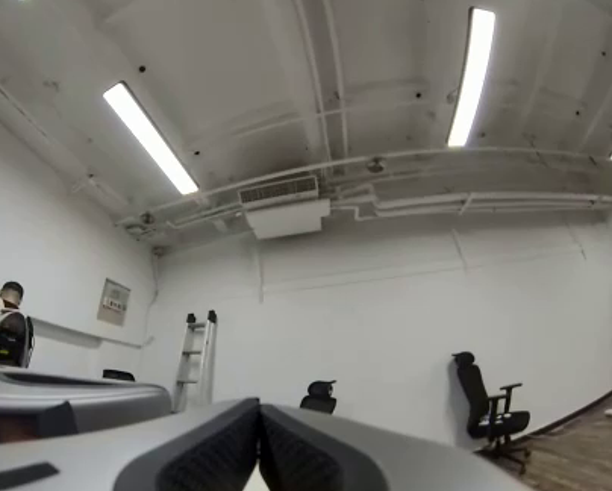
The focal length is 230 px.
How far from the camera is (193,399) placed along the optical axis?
2.150 m

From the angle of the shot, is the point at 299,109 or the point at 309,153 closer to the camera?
the point at 299,109

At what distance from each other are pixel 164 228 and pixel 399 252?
3384mm

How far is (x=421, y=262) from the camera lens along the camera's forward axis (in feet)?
9.696

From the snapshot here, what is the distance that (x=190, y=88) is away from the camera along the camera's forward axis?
1951mm

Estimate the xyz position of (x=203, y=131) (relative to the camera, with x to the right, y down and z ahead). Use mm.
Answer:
(-1113, -1362, 2376)

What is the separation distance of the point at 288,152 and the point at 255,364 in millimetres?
2689

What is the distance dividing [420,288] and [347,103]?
7.676 feet

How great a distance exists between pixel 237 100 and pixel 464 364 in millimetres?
3665

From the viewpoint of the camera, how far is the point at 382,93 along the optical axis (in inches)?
97.11

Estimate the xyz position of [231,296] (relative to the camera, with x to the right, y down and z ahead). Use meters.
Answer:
(-1.045, 0.703, 3.012)

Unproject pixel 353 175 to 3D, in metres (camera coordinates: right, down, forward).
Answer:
(0.622, -0.907, 2.980)

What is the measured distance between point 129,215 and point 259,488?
3345 millimetres

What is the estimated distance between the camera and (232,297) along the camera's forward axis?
2992mm

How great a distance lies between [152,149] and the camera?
68.88 inches

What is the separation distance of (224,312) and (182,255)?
4.623 feet

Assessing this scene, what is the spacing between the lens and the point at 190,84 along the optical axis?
191.3 cm

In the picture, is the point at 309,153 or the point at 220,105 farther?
the point at 309,153

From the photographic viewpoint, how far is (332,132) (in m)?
2.784

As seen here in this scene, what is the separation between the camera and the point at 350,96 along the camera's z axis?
2461 millimetres
